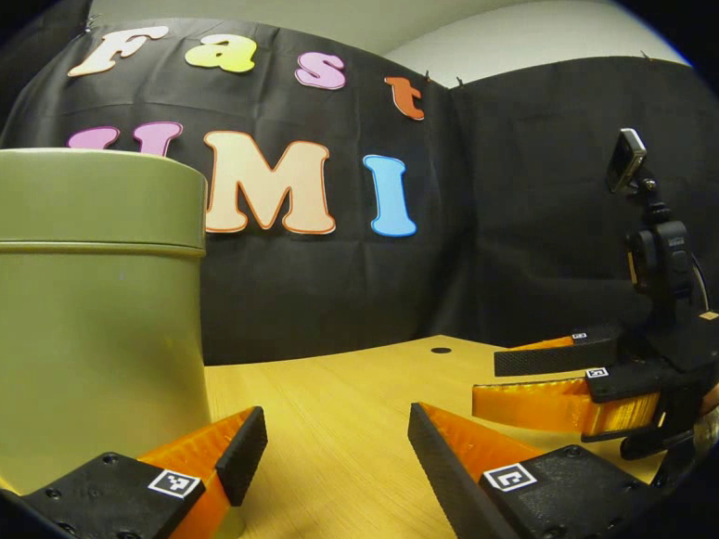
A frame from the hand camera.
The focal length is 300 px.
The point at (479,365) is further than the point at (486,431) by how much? Roughly 481 mm farther from the camera.
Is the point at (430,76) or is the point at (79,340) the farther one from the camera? The point at (430,76) is the more distant one.
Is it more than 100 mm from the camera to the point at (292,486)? yep
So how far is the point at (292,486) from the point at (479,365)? It's about 498 mm.
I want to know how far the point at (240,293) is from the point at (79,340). Somewhere around 551 mm.
